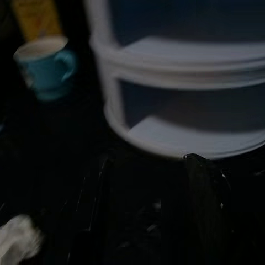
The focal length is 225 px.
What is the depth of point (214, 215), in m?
0.07
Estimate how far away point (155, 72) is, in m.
0.19
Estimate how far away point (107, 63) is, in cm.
22.4
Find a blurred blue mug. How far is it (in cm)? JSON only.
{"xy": [47, 63], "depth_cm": 34.9}
